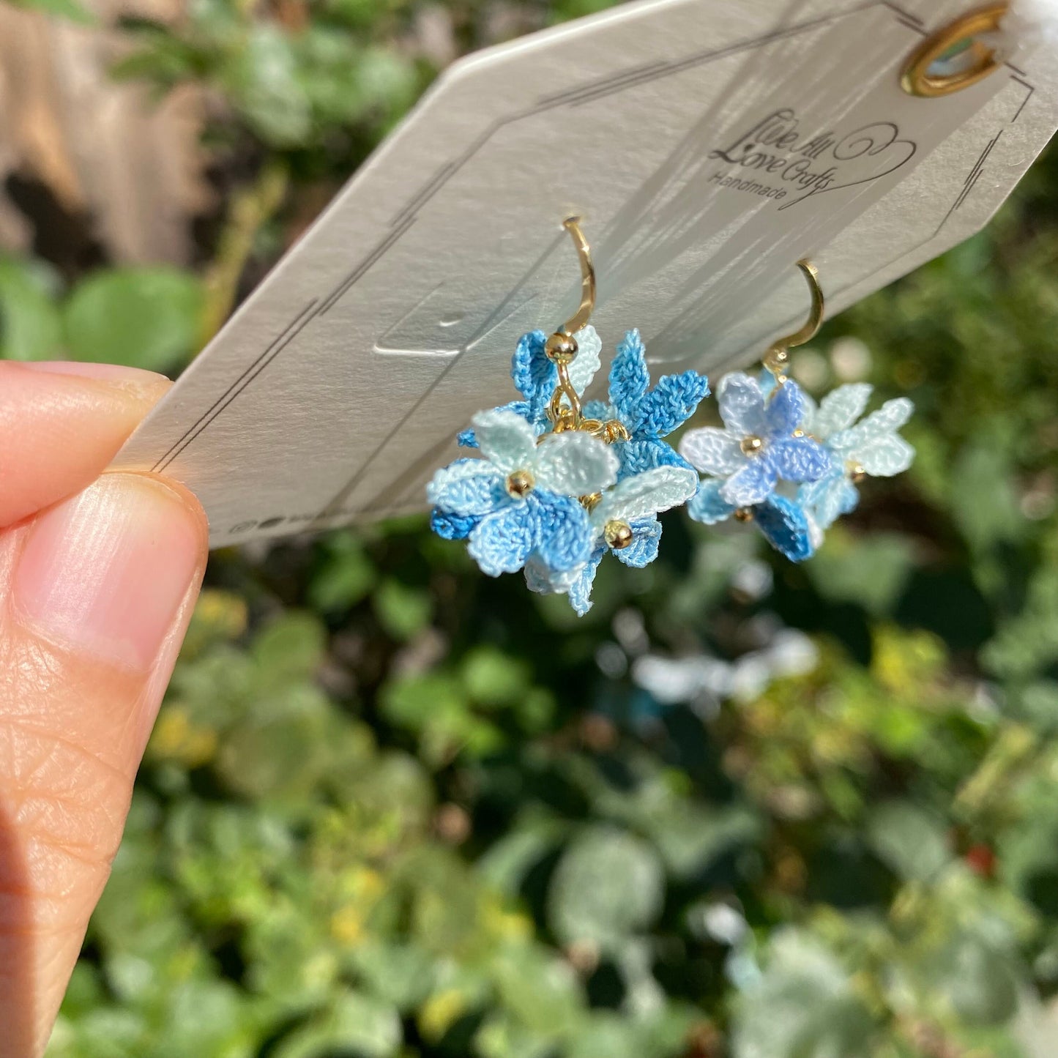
### In the actual world, the crochet flower earring at [570, 459] is how far from the gold earring wire at [566, 333] in mm? Tell me briefly.
It comes to 10 millimetres.

### In the actual world, the blue crochet flower at [522, 495] is how far from the point at [143, 637] in mm? Tell me briefly.
It comes to 41 millimetres.

### In the actual world, the point at [550, 259] is how far from the point at [457, 228] in mm? Tell me briefly.
It comes to 10 millimetres.

### What distance is the crochet flower earring at [570, 459] from the camera at in mm? Tell me briefly.
Roughly 97 millimetres from the viewpoint.

### Looking at this photo, what's the depth of the point at [550, 259] in mm? Tell me briefly.
The point at [550, 259] sits about 97 millimetres away.

